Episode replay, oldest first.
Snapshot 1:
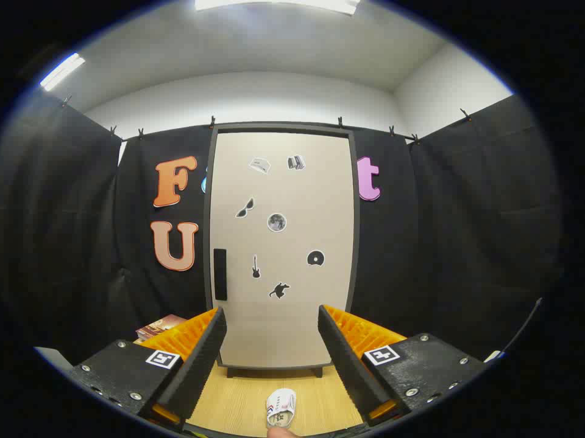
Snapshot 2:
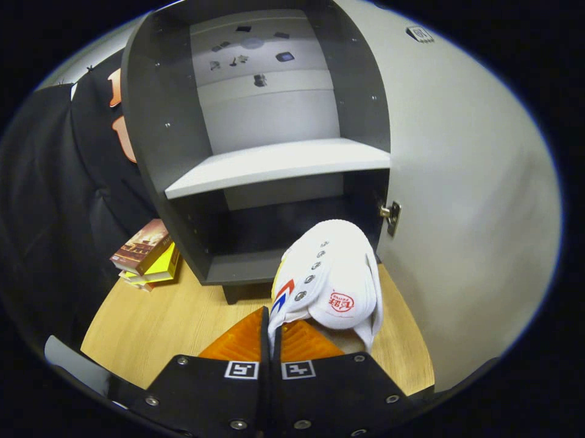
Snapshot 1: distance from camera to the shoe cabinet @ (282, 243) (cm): 45.7
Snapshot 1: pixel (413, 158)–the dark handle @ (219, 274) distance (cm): 137.6
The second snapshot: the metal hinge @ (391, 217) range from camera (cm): 29.8
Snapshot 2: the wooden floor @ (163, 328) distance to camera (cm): 35.8
